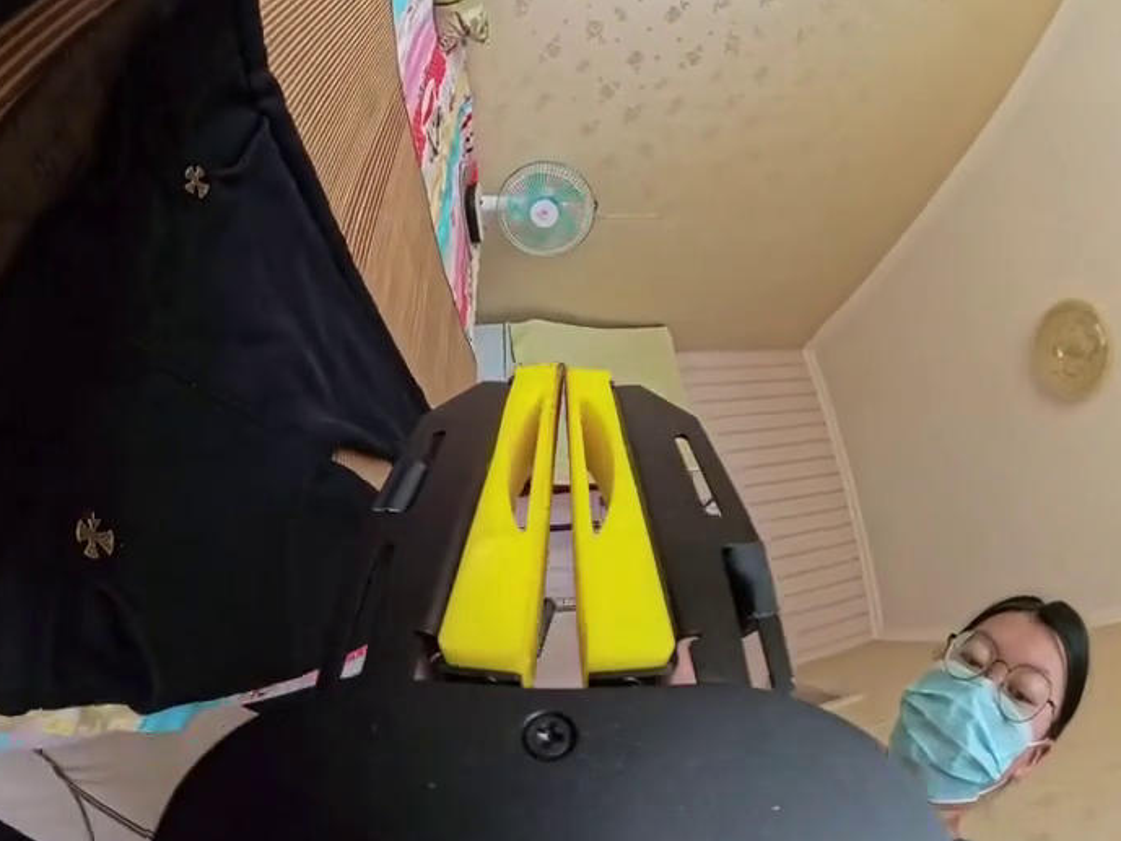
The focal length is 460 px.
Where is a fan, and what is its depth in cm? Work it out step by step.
Pixel: (544, 209)
Edge pixels: (511, 174), (580, 243)
Size in pixels = √((580 - 511)² + (243 - 174)²) = 98 px
True size ≈ 44.7 cm
Depth = focal length · true size / size in pixels = 460 · 44.7 / 98 = 209.8 cm
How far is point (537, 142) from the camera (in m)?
2.039
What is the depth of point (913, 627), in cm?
275.4
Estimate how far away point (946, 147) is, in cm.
199.6
